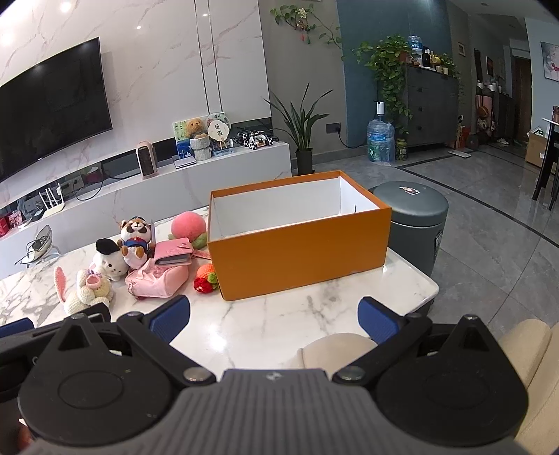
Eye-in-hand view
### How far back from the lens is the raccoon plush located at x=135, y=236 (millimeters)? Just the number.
479

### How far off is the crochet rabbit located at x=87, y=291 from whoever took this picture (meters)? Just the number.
0.376

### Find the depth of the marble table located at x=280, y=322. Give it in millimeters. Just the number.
376

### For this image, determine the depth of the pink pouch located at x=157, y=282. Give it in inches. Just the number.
16.0

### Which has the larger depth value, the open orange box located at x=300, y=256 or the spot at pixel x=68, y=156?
spot at pixel x=68, y=156

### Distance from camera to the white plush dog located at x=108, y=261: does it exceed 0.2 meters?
Yes

